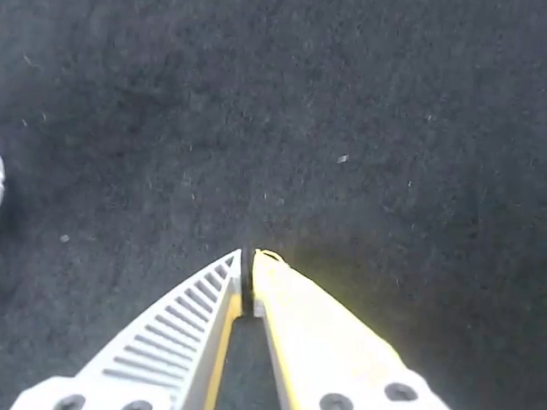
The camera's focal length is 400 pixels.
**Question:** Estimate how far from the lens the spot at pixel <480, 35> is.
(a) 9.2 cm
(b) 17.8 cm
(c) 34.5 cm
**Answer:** b

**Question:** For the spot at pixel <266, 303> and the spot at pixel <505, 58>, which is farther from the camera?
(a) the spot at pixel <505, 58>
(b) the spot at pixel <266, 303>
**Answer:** a

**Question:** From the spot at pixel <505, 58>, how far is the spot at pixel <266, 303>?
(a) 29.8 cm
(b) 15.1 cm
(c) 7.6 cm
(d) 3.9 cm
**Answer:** b

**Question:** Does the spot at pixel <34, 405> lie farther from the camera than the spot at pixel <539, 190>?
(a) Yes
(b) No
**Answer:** b

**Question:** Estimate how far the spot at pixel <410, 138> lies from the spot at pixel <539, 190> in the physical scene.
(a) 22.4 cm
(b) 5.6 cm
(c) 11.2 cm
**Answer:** b

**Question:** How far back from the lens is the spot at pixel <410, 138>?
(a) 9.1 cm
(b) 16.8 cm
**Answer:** b

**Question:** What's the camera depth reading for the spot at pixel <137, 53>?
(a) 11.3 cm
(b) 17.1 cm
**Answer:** b

